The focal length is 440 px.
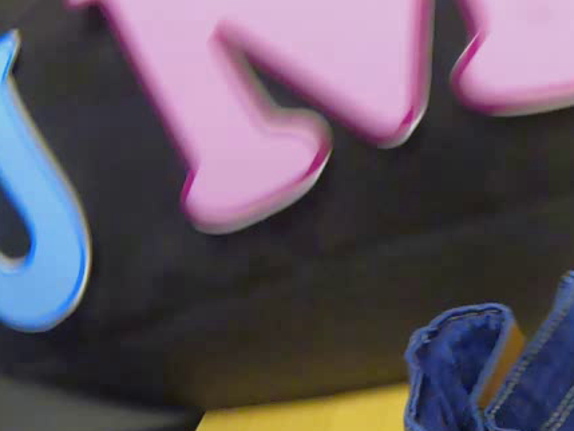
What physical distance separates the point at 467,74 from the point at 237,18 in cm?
16.6

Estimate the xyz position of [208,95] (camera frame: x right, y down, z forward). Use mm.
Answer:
(-67, -102, 314)

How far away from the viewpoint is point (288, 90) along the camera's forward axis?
29.7cm

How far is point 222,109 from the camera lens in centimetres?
31.6

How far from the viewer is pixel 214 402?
538 millimetres

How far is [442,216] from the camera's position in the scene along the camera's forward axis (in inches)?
12.63

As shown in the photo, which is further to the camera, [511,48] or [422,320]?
[422,320]

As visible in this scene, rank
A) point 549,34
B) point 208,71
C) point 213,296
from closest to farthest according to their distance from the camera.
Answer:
point 549,34 < point 208,71 < point 213,296

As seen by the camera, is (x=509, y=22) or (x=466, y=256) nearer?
(x=509, y=22)

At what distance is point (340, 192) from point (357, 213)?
0.025 m

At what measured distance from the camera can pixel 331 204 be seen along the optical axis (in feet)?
1.119

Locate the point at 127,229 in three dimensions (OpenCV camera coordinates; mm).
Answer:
(-159, 7, 401)

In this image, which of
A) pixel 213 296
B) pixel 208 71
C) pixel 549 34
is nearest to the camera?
pixel 549 34

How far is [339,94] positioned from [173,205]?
178mm

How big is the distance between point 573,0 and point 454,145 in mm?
147

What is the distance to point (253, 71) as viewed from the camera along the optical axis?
0.296 meters

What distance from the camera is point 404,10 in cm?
24.5

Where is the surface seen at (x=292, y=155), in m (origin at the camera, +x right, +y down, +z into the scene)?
(0.002, -0.050, 0.324)

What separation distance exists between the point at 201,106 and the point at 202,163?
0.053 m

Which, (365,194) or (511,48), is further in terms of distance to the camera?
(365,194)

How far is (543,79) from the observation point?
0.238 metres

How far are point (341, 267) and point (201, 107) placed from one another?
0.196 metres

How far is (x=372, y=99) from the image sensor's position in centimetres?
28.5
